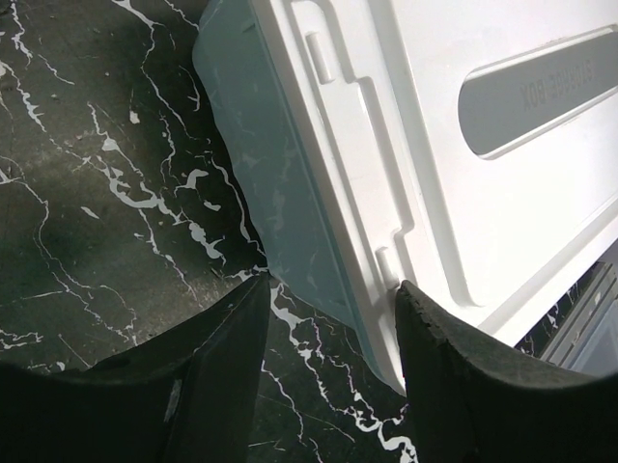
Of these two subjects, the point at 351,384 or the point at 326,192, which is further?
the point at 351,384

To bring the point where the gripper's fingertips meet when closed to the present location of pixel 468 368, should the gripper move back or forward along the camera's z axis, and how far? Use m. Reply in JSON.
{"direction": "back", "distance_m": 0.080}

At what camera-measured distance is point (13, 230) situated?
22.0 centimetres

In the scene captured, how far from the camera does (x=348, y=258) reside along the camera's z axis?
14.0cm

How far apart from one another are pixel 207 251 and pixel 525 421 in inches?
9.56

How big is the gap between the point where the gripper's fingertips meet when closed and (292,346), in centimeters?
17.6

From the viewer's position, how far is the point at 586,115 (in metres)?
0.224

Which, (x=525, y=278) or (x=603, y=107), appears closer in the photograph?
(x=525, y=278)

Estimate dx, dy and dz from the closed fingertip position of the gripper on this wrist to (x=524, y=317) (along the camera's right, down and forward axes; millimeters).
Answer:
(96, 22, 43)

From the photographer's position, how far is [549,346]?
0.512 m

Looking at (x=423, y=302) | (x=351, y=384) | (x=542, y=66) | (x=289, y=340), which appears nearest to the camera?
(x=423, y=302)

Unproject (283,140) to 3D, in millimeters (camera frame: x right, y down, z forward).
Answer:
(-10, -37, 173)

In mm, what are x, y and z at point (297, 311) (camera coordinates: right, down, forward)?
(-8, 59, 311)

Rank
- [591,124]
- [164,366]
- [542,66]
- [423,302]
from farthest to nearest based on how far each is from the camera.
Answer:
[591,124] > [542,66] > [423,302] > [164,366]

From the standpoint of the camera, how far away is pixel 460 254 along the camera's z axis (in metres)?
0.169

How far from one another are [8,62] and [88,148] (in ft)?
0.170

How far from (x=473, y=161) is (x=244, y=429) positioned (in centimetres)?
13.5

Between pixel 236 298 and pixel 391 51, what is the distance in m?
0.098

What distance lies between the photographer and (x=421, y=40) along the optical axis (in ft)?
0.499

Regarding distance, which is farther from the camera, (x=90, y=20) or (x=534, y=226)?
(x=90, y=20)

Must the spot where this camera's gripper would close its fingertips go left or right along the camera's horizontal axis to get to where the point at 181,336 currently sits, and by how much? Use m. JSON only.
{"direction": "left", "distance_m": 0.035}

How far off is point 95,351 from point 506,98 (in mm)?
255

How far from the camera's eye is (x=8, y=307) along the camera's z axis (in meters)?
0.221

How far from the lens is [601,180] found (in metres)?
0.237

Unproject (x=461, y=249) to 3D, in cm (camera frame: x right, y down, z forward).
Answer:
(6.3, 0.7, 17.0)

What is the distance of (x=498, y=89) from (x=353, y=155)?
0.092 meters

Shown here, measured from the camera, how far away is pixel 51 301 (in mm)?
231
